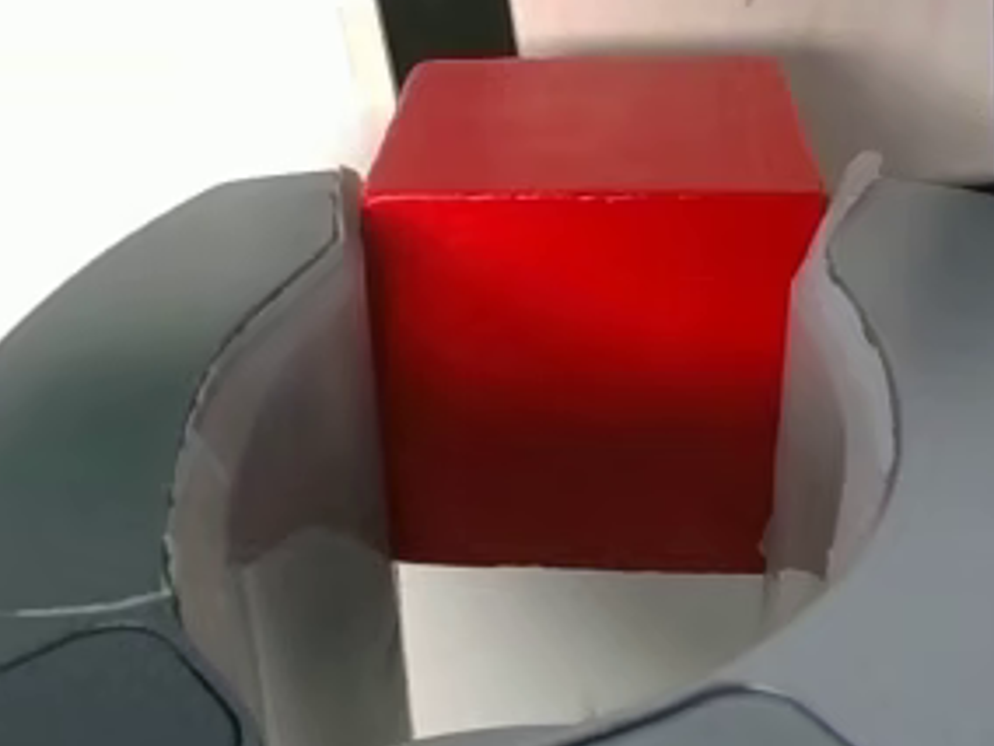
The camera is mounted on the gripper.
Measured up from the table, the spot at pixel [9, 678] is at 0.13 metres.
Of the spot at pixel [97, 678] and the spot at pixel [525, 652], the spot at pixel [525, 652] is lower.
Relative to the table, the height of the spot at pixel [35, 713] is 0.13 metres.
